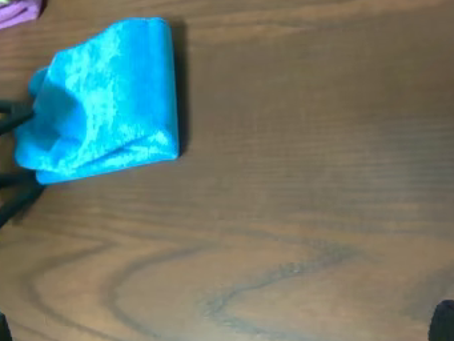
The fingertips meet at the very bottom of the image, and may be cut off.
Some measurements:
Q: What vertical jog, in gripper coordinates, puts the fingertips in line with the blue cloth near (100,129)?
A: 0.041 m down
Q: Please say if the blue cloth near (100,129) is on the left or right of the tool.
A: Left
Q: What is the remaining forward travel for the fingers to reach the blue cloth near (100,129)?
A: Roughly 0.276 m
